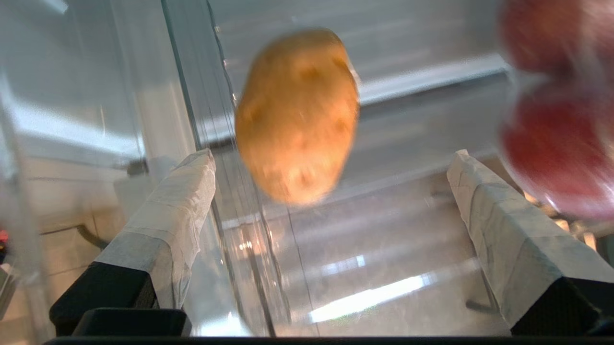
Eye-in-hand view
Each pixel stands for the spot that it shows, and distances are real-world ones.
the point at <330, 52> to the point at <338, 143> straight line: 4 centimetres
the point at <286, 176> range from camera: 15 centimetres
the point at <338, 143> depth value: 15 centimetres
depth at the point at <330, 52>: 15 centimetres
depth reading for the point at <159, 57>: 14 centimetres
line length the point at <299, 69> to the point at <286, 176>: 5 centimetres
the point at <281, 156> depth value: 14 centimetres
